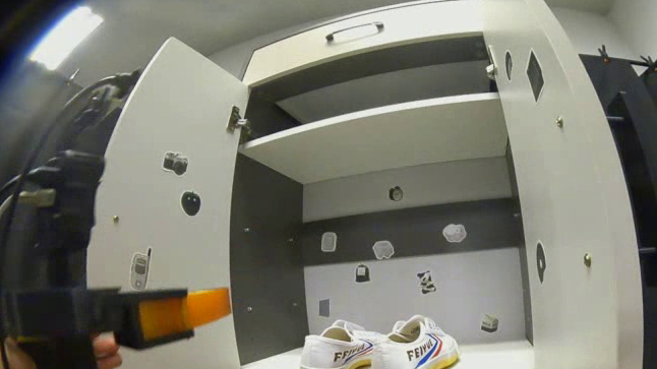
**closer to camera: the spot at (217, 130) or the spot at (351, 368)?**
the spot at (351, 368)

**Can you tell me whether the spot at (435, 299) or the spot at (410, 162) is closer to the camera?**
the spot at (435, 299)

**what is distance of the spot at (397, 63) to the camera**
approx. 23.7 in

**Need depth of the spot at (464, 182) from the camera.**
approx. 26.4 in

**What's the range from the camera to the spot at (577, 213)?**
approx. 5.9 in

